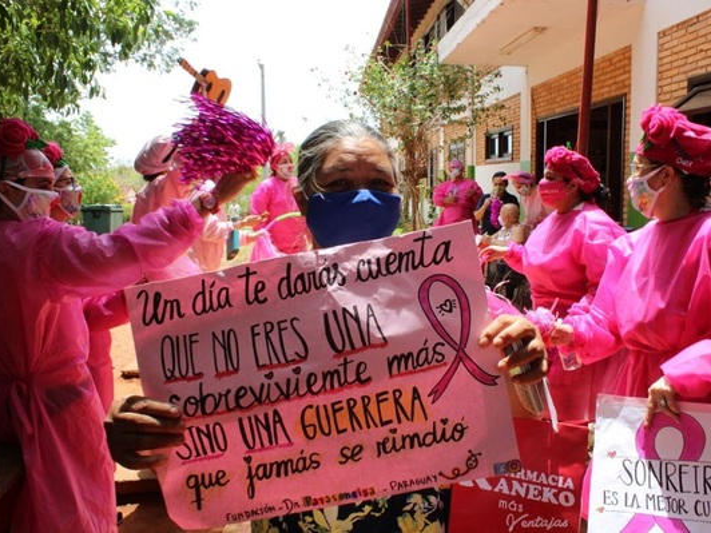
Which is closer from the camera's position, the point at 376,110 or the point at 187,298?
the point at 187,298

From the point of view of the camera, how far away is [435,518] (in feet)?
5.33

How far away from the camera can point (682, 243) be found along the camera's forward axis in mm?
2477

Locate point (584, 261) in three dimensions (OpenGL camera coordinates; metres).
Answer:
(1.32, 0.03, -3.82)

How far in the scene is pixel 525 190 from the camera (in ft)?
27.7

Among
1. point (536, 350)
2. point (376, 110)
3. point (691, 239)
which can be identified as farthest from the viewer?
point (376, 110)

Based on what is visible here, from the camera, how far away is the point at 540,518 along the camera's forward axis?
2.72 m

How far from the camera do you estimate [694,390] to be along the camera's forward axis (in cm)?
217

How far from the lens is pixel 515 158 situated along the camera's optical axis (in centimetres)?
1279

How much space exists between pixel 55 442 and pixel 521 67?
1149 centimetres

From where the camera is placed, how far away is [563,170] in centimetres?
419

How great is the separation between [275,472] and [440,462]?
37 cm

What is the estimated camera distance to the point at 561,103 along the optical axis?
1042 cm

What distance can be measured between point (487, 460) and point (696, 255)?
1388mm

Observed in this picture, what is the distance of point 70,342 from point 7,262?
14.5 inches

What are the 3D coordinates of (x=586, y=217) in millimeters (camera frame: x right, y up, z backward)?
(1369, 294, -3936)

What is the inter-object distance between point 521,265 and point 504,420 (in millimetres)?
2968

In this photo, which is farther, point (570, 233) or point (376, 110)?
point (376, 110)

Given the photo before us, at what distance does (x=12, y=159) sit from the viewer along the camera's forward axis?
2.73m

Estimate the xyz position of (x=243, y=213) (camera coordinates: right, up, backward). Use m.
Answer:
(-4.36, 2.09, -26.11)

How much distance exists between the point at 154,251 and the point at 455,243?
1192 mm

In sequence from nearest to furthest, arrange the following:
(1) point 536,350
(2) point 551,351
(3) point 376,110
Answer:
(1) point 536,350 → (2) point 551,351 → (3) point 376,110

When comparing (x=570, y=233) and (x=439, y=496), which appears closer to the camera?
(x=439, y=496)
